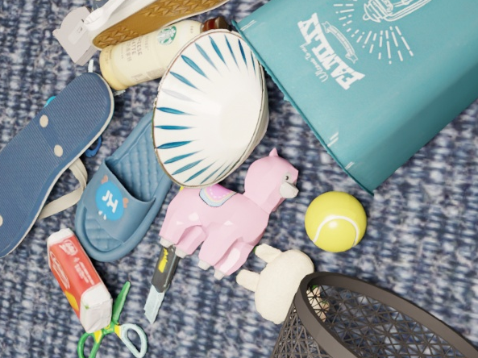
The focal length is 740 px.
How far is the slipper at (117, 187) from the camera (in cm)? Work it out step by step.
Edge pixels: (152, 115), (75, 232)
Actual size across the line of sight ≈ 17.2 cm
Size in pixels = sqrt((152 - 75)^2 + (232 - 115)^2) = 140 px
Distance = focal length * actual size / size in pixels = 740 * 17.2 / 140 = 90.9 cm
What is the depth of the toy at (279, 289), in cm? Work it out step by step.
Edge pixels: (302, 251), (262, 317)
Actual size across the line of sight ≈ 8.5 cm
Size in pixels = sqrt((302 - 262)^2 + (317 - 251)^2) = 77 px
Distance = focal length * actual size / size in pixels = 740 * 8.5 / 77 = 81.7 cm
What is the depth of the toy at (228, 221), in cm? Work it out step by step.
Edge pixels: (283, 158), (200, 267)
Actual size across the line of sight ≈ 15.5 cm
Size in pixels = sqrt((283 - 200)^2 + (267 - 158)^2) = 137 px
Distance = focal length * actual size / size in pixels = 740 * 15.5 / 137 = 83.7 cm
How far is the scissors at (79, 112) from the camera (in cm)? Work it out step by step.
Edge pixels: (42, 145), (111, 89)
Actual size across the line of sight ≈ 11.6 cm
Size in pixels = sqrt((111 - 42)^2 + (145 - 89)^2) = 89 px
Distance = focal length * actual size / size in pixels = 740 * 11.6 / 89 = 96.4 cm
